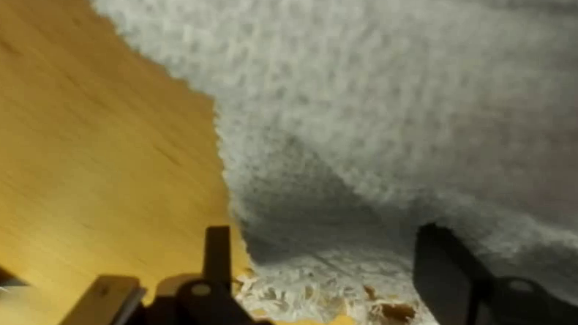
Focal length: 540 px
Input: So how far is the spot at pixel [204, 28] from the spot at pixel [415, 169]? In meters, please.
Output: Roughly 0.061 m in a straight line.
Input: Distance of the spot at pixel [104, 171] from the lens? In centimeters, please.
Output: The spot at pixel [104, 171] sits about 18.8 cm away.
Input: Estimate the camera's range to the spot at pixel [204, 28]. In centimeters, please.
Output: Close to 12.4 cm.
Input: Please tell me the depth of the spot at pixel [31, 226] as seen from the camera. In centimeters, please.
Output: The depth is 22.7 cm.
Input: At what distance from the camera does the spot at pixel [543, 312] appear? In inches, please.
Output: Around 4.6 in.
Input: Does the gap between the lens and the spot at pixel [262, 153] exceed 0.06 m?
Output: Yes.
